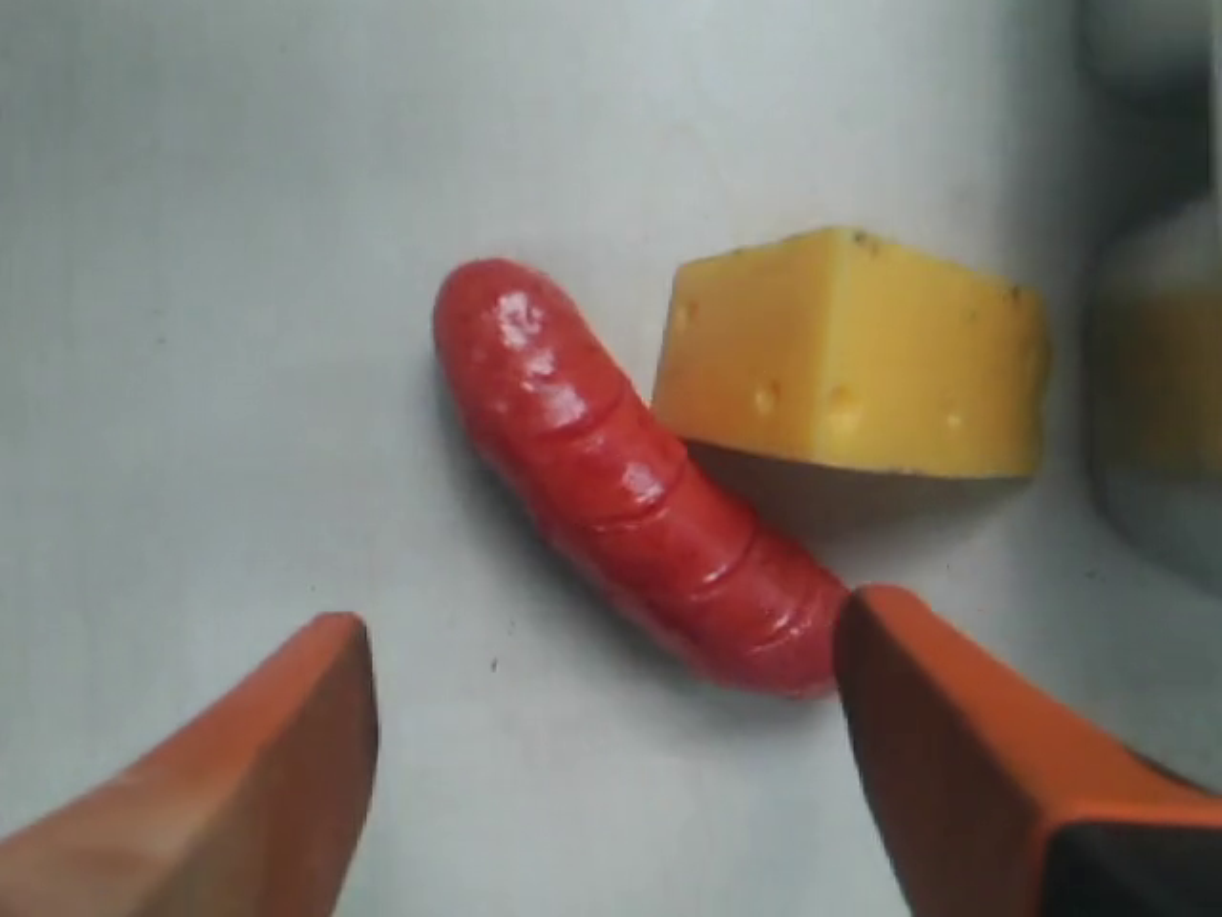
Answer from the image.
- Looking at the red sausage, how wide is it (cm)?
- The true width of the red sausage is 2.7 centimetres.
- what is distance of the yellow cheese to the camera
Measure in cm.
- In camera coordinates, the yellow cheese has a depth of 13.9 centimetres.
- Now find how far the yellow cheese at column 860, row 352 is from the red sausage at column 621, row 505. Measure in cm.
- The vector from the red sausage to the yellow cheese has a length of 4.3 centimetres.
